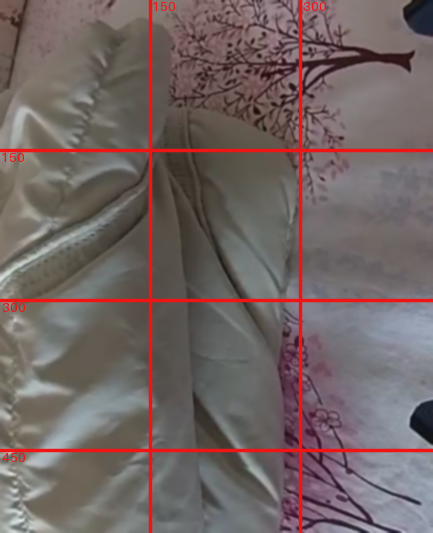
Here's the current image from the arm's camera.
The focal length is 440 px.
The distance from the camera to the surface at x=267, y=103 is 18.0 cm.
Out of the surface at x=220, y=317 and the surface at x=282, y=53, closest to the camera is the surface at x=220, y=317.
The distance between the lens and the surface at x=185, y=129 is 16.3 cm.
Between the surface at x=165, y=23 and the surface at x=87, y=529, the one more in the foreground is the surface at x=87, y=529.
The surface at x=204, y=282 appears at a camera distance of 14.7 cm.
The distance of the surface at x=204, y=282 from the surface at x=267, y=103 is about 8.6 cm.
